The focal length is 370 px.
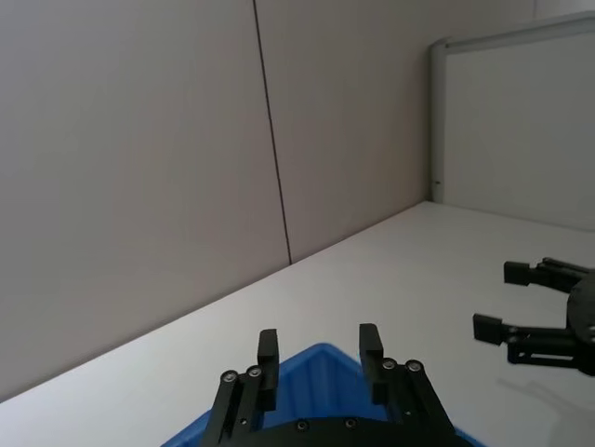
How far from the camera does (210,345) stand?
1.537 ft

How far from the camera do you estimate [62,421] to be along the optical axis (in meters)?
0.375

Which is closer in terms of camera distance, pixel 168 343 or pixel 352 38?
pixel 168 343

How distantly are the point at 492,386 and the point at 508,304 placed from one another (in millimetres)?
155

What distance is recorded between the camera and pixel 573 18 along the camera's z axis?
56.1cm

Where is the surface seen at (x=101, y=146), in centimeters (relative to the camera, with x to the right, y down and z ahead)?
(-23.3, -8.4, 43.0)

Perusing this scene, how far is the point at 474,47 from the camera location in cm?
68.3

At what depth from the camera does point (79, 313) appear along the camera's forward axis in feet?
1.470

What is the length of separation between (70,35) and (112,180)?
16.1 cm

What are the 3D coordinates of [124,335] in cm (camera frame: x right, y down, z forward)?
(-23.6, 15.9, 49.2)

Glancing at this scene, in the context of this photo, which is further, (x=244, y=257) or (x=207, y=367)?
(x=244, y=257)

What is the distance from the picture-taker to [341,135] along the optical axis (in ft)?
2.195

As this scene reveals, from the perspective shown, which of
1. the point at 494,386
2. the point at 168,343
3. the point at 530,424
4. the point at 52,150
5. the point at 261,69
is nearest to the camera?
the point at 530,424

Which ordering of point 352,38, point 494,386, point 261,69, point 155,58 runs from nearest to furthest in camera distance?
1. point 494,386
2. point 155,58
3. point 261,69
4. point 352,38

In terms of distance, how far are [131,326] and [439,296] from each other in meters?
0.429

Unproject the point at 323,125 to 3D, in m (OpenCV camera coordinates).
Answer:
(0.043, -0.161, 0.639)

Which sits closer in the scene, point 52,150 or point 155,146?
point 52,150

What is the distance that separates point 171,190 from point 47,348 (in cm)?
23.9

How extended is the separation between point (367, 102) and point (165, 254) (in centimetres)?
45.1

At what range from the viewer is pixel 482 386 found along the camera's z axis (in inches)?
14.40

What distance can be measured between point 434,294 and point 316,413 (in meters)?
0.260

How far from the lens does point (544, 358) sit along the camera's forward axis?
0.733 feet

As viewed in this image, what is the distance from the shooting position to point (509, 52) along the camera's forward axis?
25.38 inches
